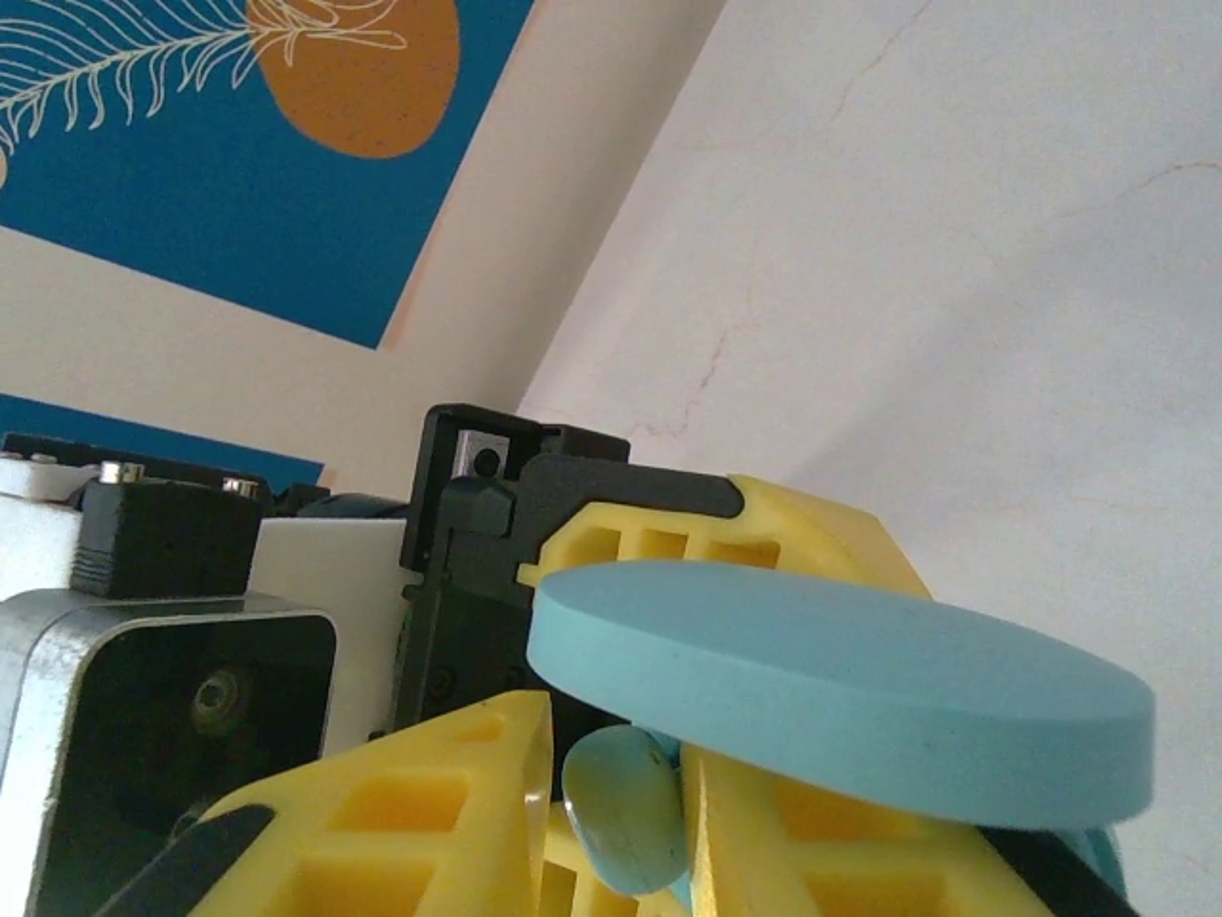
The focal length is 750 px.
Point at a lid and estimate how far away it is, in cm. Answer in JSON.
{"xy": [841, 688], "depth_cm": 5.4}
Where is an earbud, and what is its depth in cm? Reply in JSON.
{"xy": [631, 812], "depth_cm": 9.1}
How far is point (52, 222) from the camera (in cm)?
51.9
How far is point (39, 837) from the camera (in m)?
0.08
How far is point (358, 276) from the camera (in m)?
0.65
